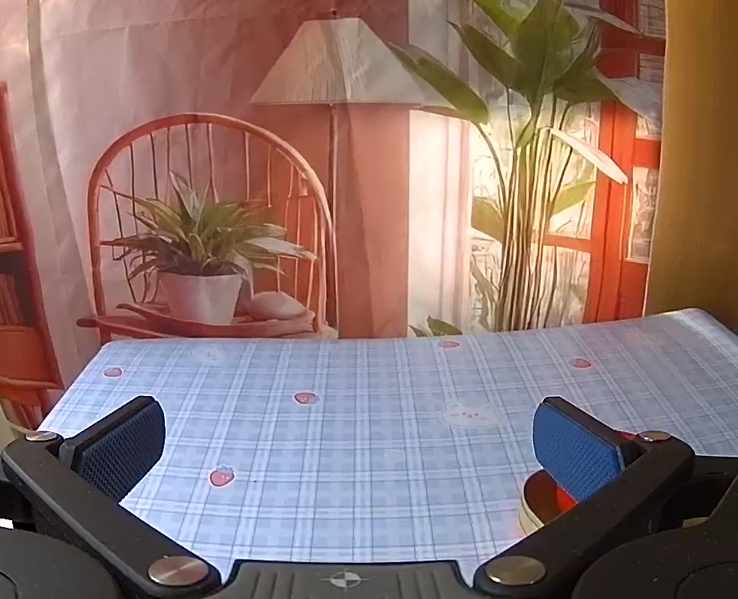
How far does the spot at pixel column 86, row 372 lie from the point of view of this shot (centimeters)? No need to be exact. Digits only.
74
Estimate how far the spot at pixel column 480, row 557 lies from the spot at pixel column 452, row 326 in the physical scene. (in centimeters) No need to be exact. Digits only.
52
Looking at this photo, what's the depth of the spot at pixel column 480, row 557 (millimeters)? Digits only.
459
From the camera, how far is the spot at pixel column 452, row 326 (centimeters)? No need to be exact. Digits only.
95
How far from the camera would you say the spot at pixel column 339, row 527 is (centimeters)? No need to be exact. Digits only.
50
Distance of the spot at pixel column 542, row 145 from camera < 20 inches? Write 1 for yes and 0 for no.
0
